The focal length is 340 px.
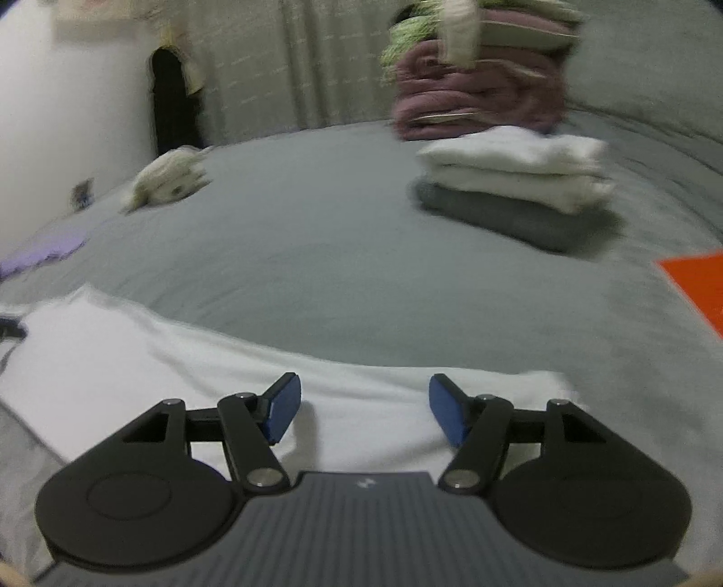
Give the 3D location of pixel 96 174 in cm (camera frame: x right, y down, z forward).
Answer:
(-169.2, -77.5, 151.0)

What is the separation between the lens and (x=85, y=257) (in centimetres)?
45.4

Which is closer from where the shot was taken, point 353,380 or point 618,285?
point 353,380

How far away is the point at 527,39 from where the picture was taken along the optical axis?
0.625 m

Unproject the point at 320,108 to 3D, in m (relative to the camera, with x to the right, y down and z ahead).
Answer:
(-0.311, -1.319, 2.065)

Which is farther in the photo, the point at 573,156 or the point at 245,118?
the point at 245,118

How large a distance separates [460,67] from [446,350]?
0.828 m

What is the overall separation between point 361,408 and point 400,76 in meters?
0.928

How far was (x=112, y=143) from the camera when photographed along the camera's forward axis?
5.238ft

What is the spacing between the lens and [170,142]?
6.624ft

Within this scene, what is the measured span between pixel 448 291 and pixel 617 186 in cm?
37.3

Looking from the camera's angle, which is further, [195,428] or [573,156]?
[573,156]

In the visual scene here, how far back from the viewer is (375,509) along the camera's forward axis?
4.8cm

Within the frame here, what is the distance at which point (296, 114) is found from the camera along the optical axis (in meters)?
2.105

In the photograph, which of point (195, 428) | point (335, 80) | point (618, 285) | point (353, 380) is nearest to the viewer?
point (195, 428)

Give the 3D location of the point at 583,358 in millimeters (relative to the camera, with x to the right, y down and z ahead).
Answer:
(126, 35, 163)

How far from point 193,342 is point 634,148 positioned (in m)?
0.725

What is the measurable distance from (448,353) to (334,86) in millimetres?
2335

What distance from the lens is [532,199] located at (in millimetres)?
263

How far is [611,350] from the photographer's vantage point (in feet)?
0.533

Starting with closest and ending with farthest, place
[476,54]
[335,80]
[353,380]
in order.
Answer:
[353,380]
[476,54]
[335,80]

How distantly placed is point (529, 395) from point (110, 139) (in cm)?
252.0

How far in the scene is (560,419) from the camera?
0.242ft
